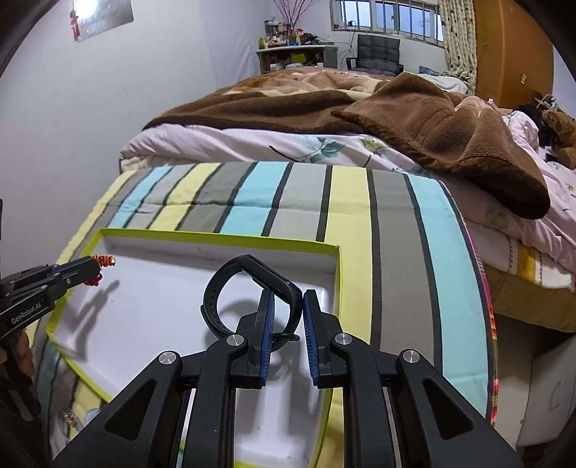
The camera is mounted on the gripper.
I want to know how far the spot at 248,295 is from the camera.
A. 9.1 centimeters
B. 4.9 centimeters
C. 16.8 centimeters
Answer:
C.
Answer this for the image: the spot at 409,292 closer to the camera than the spot at 391,73?
A. Yes
B. No
Answer:
A.
Between the spot at 199,135 and the spot at 379,230, what's the distance?
A. 71.3 centimeters
B. 48.2 centimeters
Answer:
B.
What's the camera's distance to the spot at 379,230?
A. 56.3 centimeters
B. 33.5 centimeters
C. 19.9 centimeters
D. 94.9 centimeters
Answer:
C.
depth of the spot at 268,316
A. 5.5 centimeters
B. 9.3 centimeters
Answer:
B.
i need the depth for the spot at 400,95
A. 43.7 centimeters
B. 94.2 centimeters
Answer:
A.
Give me the direct distance from the spot at 391,73 to the spot at 409,292.
A. 103.4 centimeters
B. 22.7 centimeters
C. 220.7 centimeters
D. 48.4 centimeters
Answer:
C.
At what distance from the camera does the spot at 199,135 appear?
A. 47.5 centimeters
B. 89.9 centimeters
Answer:
A.
